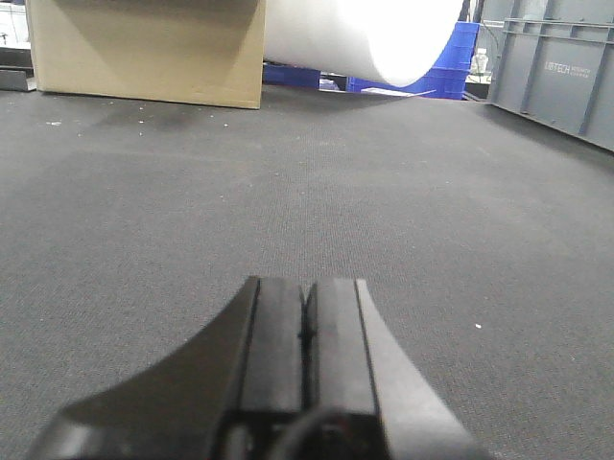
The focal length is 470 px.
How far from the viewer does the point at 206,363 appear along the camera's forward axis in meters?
0.078

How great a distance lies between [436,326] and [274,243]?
165 mm

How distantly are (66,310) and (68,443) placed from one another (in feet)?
0.988

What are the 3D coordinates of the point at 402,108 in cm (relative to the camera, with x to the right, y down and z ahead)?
(26.0, -24.6, 116.4)

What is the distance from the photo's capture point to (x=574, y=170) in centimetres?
78.0

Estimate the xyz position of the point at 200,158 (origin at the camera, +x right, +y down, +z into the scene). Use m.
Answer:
(-0.136, -0.071, 0.667)

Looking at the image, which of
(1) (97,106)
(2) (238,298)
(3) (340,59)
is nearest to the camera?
(2) (238,298)

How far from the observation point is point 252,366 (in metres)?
0.080

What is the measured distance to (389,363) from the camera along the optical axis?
0.082 meters

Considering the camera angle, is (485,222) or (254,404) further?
(485,222)

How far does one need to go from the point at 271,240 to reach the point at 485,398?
232 mm

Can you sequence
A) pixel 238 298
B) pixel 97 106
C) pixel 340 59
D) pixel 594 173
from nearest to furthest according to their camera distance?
pixel 238 298 → pixel 594 173 → pixel 97 106 → pixel 340 59

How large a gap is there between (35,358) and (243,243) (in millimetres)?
198

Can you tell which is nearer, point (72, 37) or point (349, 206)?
point (349, 206)

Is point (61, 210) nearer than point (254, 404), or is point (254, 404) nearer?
point (254, 404)

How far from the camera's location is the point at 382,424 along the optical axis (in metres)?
0.066

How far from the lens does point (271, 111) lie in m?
1.005

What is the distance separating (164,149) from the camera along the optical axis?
0.698m

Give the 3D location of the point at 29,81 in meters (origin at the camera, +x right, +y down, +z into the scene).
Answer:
(-0.551, -0.263, 0.983)

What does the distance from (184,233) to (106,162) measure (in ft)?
0.779

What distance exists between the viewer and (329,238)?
0.466 m

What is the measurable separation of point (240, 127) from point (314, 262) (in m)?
0.493

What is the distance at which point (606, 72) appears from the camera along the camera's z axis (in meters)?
0.899
